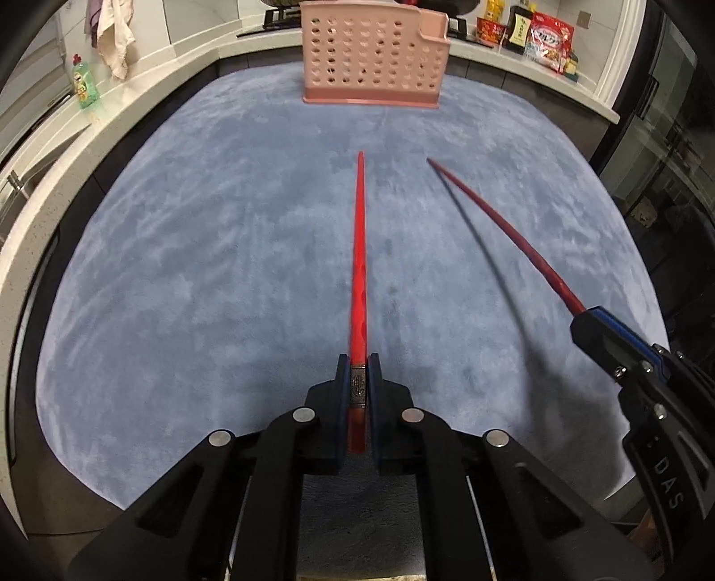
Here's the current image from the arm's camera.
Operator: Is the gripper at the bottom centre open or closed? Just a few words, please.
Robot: Closed on a red stick
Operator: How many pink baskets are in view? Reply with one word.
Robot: One
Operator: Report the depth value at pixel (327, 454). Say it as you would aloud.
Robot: seven centimetres
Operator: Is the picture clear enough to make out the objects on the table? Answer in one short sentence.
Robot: Yes, the picture is fairly sharp and bright enough to see them clearly.
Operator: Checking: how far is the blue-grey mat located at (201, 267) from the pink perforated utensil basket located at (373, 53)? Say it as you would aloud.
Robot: thirty centimetres
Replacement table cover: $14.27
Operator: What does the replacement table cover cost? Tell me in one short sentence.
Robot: The replacement table cover costs $14.27.
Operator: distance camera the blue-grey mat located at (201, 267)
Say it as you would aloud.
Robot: seventeen centimetres
